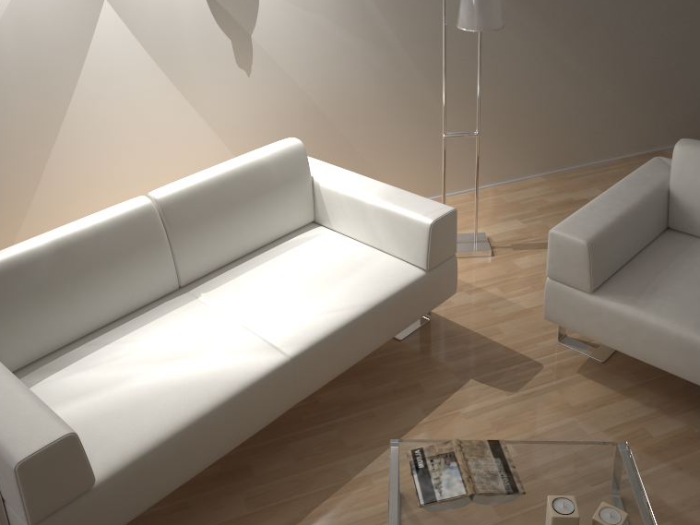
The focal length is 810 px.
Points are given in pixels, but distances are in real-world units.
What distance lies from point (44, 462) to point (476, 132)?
92.1 inches

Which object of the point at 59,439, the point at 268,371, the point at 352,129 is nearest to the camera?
the point at 59,439

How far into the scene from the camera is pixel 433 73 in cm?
410

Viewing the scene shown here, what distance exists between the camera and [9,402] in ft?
7.27

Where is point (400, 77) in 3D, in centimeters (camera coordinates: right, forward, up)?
(26, 404, 94)

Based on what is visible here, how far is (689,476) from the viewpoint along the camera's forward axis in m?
2.68

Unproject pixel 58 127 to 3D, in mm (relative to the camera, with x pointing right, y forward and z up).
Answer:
(-1290, 3540, 595)

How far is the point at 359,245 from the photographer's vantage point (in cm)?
325

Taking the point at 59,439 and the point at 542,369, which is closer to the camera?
the point at 59,439

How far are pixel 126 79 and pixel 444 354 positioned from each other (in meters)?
1.83

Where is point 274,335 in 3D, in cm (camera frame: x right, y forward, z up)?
(-25, 275, -24)

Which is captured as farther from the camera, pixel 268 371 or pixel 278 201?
pixel 278 201

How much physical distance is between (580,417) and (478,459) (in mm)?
720

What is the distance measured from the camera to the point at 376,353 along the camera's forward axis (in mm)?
3291

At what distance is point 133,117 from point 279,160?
2.75 feet

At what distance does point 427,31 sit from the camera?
3.97m

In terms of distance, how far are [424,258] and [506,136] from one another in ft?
5.44

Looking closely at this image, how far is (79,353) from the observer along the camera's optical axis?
270 cm

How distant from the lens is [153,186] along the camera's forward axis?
383cm

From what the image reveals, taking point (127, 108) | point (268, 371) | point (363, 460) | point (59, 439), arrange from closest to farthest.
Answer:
point (59, 439) < point (268, 371) < point (363, 460) < point (127, 108)

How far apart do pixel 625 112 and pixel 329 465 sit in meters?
2.98

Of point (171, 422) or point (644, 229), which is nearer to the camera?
point (171, 422)

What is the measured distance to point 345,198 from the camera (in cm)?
327
